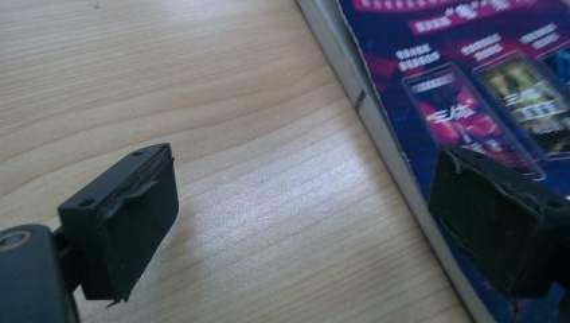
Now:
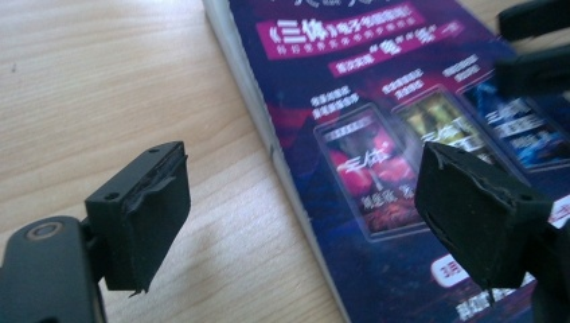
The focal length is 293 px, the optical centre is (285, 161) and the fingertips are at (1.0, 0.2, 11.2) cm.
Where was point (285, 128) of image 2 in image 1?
[378, 75]
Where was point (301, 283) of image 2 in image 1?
[394, 223]
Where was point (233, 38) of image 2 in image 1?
out of view
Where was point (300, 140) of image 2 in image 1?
[391, 88]
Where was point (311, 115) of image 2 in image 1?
[397, 66]
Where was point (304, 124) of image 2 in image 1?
[393, 74]
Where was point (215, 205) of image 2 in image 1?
[304, 146]
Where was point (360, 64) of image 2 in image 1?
[437, 25]
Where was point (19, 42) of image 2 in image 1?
out of view
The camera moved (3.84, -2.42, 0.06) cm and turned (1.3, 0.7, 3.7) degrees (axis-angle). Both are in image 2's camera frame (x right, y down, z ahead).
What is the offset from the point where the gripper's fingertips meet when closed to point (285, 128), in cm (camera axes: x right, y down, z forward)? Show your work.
Match in image 1: (378, 75)
Lens distortion: small
Without the rotation = (378, 75) rotated by (-1.3, -0.7, -3.7) degrees = (368, 77)
Parallax in x = 368 − 285 = 83 px
Pixels from centre = 368 − 285 = 83 px
Depth = (focal length × move right − pixels from centre × move ahead) / parallax = (293 × 3.84 − 83 × 0.06) / 83 = (1125.12 − 4.98) / 83 = 1120.14 / 83 = 13.5 cm
Right of the camera = (x − centre x) × depth / focal length = (285 − 285) × 13.5 / 293 = 0.0 cm
Down from the camera = (y − centre y) × depth / focal length = (128 − 161) × 13.5 / 293 = -1.5 cm
From the fingertips = (right, down, depth) − fingertips = (0.0, -1.5, 13.5) − (1.0, 0.2, 11.2) = (-1.0, -1.7, 2.3) cm
Between the fingers? no
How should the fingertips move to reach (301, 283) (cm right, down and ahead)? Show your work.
Match in image 1: (394, 223)
Lens distortion: small
Without the rotation = (394, 223) rotated by (-1.3, -0.7, -3.7) degrees = (394, 223)
Parallax in x = 394 − 301 = 93 px
Pixels from centre = 394 − 285 = 109 px
Depth = (focal length × move right − pixels from centre × move ahead) / parallax = (293 × 3.84 − 109 × 0.06) / 93 = (1125.12 − 6.54) / 93 = 1118.58 / 93 = 12.0 cm
Right of the camera = (x − centre x) × depth / focal length = (301 − 285) × 12.0 / 293 = 0.7 cm
Down from the camera = (y − centre y) × depth / focal length = (283 − 161) × 12.0 / 293 = 5.0 cm
From the fingertips = (right, down, depth) − fingertips = (0.7, 5.0, 12.0) − (1.0, 0.2, 11.2) = (-0.3, 4.8, 0.8) cm
Between the fingers? no
